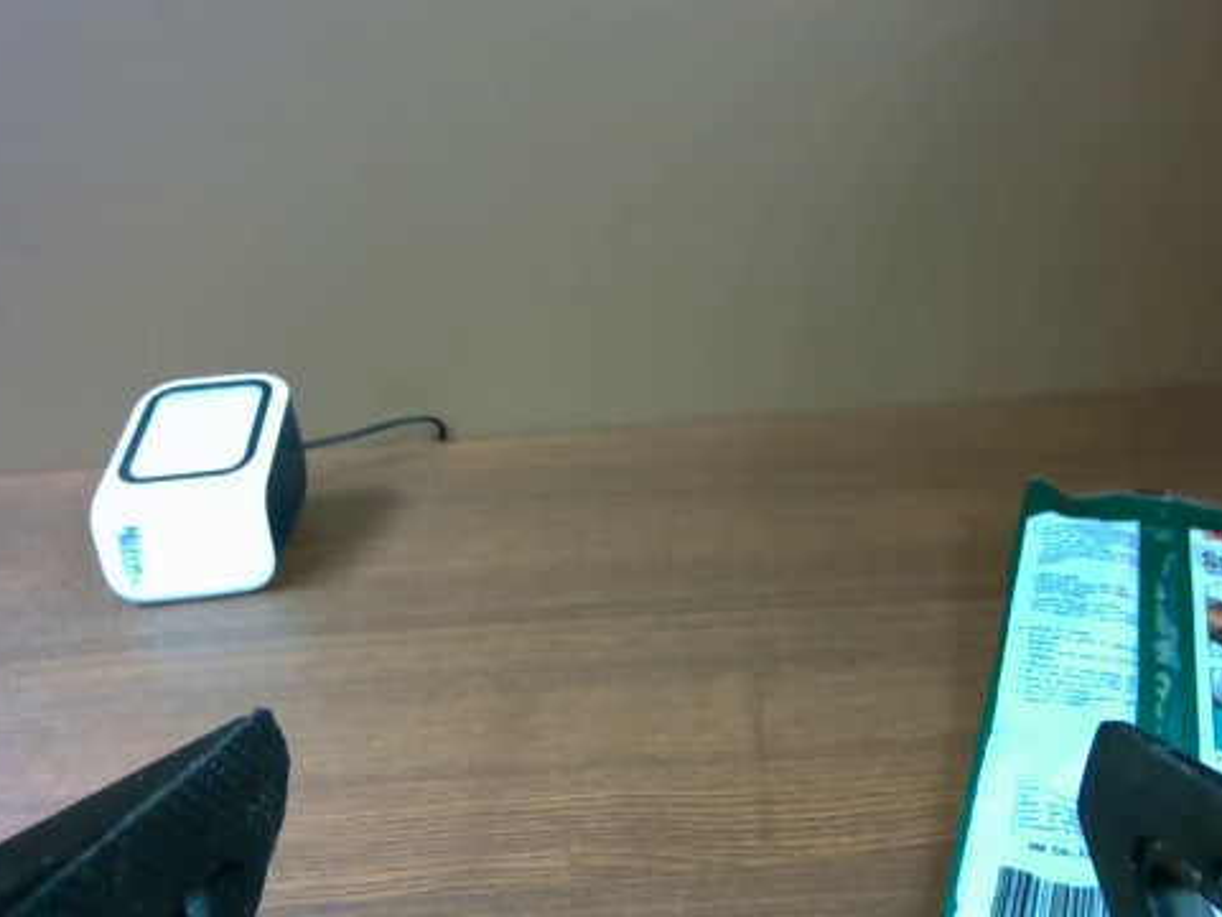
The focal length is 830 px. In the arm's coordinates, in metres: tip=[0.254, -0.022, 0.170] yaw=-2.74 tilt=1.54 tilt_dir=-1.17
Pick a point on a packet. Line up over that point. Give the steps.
Packet: pixel (1182, 622)
Where the gripper would land: below the image
Offset right in the image ≈ 0.194 m
Offset up in the image ≈ 0.201 m
Image right, in the arm's axes = (cos(yaw), sin(yaw)) = (cos(-2.74), sin(-2.74)) = (-0.920, -0.391)
Image up, in the arm's axes = (-sin(yaw), cos(yaw)) = (0.391, -0.920)
Move = offset right × image right + offset up × image up = 0.194 × (-0.920, -0.391) + 0.201 × (0.391, -0.920) = (-0.100, -0.261) m
New position = tip + move = (0.254, -0.022) + (-0.100, -0.261) = (0.154, -0.283) m
Distance to move = √((-0.100)² + (-0.261)²) = 0.280 m
Lined up to begin with (within 0.02 m)? 0.280 ≥ 0.02, so no
